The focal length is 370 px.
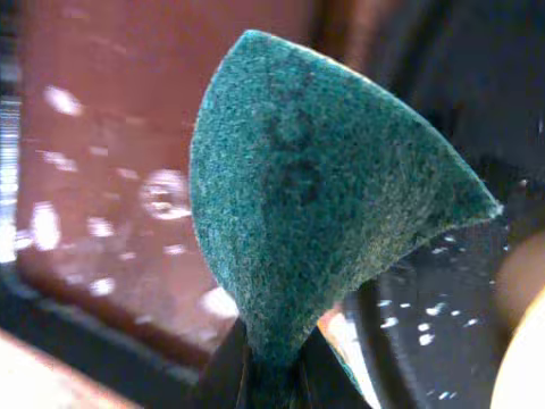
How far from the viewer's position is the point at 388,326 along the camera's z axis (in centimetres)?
16.4

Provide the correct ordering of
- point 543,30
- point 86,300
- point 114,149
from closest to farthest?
point 543,30, point 114,149, point 86,300

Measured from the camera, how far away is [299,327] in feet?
0.24

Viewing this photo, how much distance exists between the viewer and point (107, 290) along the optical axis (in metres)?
0.22

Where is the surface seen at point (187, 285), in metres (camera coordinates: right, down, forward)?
(-0.046, 0.044, 0.200)

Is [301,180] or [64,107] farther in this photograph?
[64,107]

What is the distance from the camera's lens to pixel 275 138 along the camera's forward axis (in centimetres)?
7.4

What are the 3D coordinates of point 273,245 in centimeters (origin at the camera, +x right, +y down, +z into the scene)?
(0.0, 0.8, 7.3)

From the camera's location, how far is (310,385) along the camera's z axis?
61 mm

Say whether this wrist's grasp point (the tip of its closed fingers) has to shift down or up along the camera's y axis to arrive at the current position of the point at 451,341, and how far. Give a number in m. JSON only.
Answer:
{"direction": "down", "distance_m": 0.025}

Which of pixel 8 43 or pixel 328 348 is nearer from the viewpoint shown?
pixel 328 348

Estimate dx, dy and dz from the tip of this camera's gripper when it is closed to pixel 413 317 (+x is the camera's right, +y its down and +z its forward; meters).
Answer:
(0.062, 0.015, 0.065)

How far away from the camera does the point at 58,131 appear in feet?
0.69

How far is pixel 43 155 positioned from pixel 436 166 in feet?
0.72

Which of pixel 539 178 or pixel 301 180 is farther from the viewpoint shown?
pixel 539 178

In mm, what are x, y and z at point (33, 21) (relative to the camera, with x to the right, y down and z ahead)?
(-132, -101, 202)

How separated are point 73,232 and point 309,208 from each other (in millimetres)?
196

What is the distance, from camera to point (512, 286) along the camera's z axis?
145 millimetres

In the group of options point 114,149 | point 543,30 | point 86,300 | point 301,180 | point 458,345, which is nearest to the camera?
point 301,180

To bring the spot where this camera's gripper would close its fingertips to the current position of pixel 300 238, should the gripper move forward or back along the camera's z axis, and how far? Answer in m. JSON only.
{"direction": "back", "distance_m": 0.023}

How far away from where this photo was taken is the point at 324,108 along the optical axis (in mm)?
74

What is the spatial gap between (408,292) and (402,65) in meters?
0.09

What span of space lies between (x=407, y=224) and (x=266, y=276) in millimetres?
33

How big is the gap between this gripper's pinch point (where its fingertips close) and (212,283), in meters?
0.10

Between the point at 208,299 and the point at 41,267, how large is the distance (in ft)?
0.40

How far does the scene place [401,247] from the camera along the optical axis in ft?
0.27

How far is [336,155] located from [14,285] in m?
0.25
